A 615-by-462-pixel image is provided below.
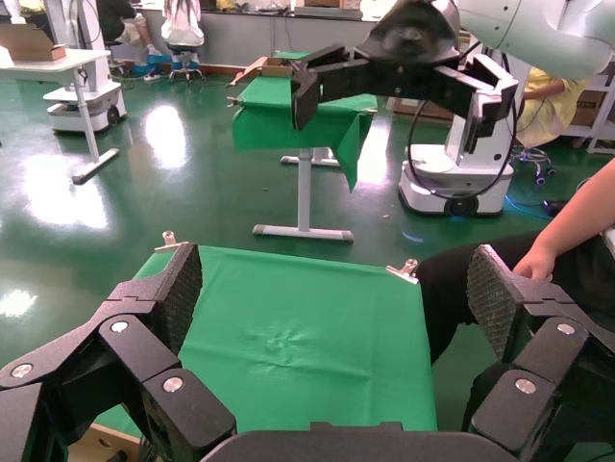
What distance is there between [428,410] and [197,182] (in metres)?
2.187

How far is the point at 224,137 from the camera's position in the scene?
3.166m

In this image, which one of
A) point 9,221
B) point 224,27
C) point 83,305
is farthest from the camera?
point 224,27

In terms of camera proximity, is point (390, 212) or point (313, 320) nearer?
point (313, 320)

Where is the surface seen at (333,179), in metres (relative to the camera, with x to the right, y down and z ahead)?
(0.165, -0.320, 2.612)

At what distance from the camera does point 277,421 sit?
23.02 inches

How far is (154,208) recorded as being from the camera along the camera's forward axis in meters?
2.268

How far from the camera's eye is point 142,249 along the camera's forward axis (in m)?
1.955

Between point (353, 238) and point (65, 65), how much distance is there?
5.887 feet

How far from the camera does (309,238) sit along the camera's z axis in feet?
6.759

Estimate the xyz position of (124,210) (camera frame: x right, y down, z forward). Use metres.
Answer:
(-0.980, -0.111, 2.240)

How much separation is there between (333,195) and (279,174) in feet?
1.419

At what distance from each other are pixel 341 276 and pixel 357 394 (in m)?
0.273

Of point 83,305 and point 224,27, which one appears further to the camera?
point 224,27

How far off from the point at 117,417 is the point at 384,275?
538 mm

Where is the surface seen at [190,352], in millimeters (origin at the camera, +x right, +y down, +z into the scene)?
(-189, 197, 674)

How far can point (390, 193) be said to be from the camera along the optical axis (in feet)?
8.144

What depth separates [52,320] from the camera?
155.4 centimetres

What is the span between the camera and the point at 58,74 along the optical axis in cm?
223.2

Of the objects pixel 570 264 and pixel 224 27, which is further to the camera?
pixel 224 27

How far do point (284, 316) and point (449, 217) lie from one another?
1.750 m

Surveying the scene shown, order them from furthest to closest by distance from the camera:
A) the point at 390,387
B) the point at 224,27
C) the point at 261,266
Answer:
the point at 224,27, the point at 261,266, the point at 390,387

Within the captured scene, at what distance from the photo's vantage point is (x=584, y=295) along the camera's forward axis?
0.658 m
